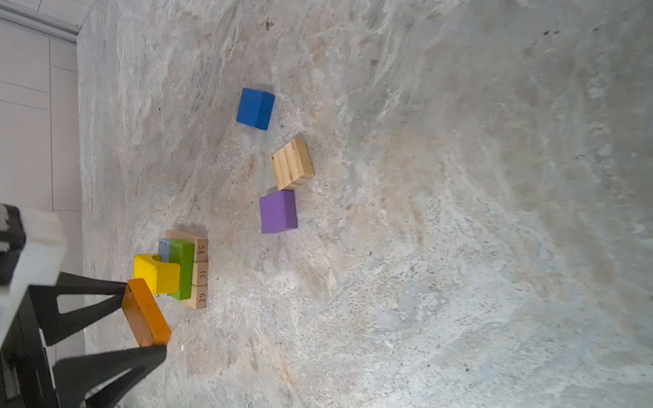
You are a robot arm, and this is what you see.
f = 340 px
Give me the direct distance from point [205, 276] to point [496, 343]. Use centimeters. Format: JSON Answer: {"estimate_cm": 27.7}
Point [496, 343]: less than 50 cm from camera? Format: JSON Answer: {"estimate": true}
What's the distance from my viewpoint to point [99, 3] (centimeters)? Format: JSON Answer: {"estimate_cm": 62.4}
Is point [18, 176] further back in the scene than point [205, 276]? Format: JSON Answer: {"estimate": true}
